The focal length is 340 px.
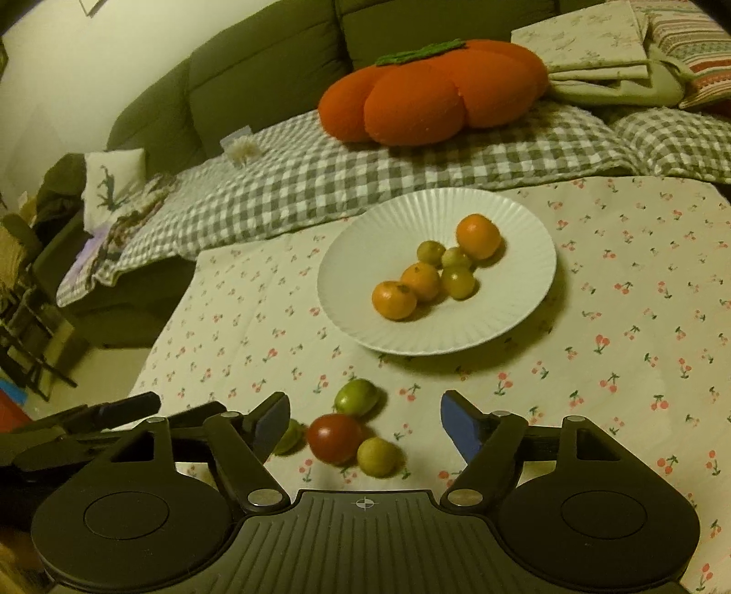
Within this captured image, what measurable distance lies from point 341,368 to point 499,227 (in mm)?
197

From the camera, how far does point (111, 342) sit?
107.2 centimetres

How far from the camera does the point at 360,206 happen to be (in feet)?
1.408

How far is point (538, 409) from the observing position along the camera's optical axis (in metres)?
0.206

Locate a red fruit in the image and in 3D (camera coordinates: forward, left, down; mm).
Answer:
(336, 436), at (217, 21, 80)

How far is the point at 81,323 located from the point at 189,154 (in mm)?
809

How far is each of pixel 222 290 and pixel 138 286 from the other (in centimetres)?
41.8

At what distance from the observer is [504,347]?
24.6 centimetres

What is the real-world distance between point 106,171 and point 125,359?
742 millimetres

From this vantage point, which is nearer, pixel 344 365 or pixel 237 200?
pixel 344 365

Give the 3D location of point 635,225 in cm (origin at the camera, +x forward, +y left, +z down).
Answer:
(26.9, -28.5, -9.6)

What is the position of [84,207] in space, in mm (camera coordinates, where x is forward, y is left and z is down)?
(1016, 1199, -460)

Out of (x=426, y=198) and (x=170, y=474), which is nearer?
(x=170, y=474)

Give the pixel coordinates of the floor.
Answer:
(105,370)

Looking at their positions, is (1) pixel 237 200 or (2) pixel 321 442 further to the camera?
(1) pixel 237 200

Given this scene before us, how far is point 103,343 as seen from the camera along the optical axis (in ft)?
3.697

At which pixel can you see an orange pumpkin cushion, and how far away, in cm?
(429,92), 33.7 cm

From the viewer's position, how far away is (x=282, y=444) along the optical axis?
0.246 metres

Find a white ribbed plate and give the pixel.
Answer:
(516, 292)

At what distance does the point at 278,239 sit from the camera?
18.99 inches

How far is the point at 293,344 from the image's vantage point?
334mm
